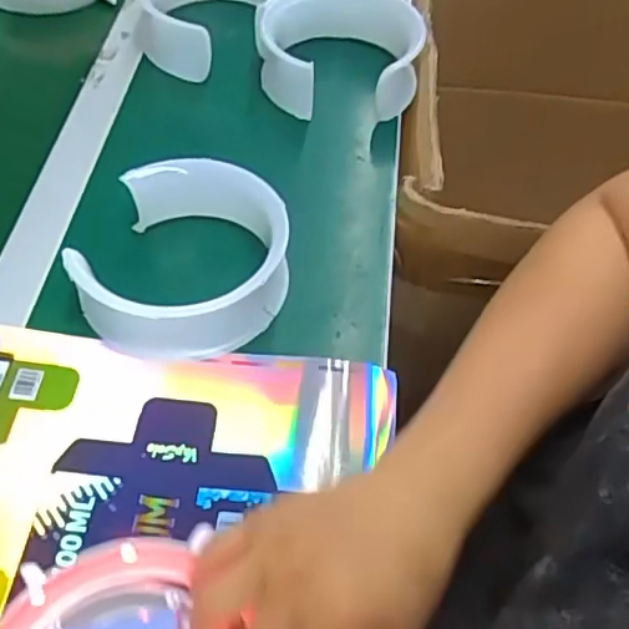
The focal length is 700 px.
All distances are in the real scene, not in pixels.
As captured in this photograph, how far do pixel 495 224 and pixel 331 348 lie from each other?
5.88 inches

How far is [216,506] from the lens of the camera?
396 mm

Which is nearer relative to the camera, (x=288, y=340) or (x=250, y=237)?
(x=288, y=340)

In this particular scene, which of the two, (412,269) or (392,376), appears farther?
(412,269)

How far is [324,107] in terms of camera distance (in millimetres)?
640

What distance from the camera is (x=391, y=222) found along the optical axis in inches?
20.89

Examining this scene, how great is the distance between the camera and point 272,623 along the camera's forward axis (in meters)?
0.278

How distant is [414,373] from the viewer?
63.1 cm

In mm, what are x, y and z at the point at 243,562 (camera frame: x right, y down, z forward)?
(-31, 108, 293)

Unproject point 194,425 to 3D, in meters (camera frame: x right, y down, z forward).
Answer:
(-0.075, 0.070, 0.428)

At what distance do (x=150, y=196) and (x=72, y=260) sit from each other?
0.290ft

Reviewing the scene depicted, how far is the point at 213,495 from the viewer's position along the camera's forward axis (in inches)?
15.72

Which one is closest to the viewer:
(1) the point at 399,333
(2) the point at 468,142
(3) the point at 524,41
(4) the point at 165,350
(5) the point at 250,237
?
(4) the point at 165,350

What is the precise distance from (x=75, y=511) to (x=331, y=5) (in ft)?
1.655

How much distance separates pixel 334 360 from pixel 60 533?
0.198 m

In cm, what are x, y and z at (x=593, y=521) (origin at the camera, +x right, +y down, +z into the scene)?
(9.4, 7.0, 23.6)

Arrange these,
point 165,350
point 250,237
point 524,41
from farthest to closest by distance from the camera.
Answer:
point 524,41 > point 250,237 > point 165,350

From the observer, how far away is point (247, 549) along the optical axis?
0.299m

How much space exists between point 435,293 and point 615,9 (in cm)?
53.8

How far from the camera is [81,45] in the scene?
0.776m

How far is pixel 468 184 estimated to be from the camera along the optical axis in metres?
1.138

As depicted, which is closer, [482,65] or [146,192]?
[146,192]

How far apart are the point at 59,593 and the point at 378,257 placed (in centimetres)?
31.5
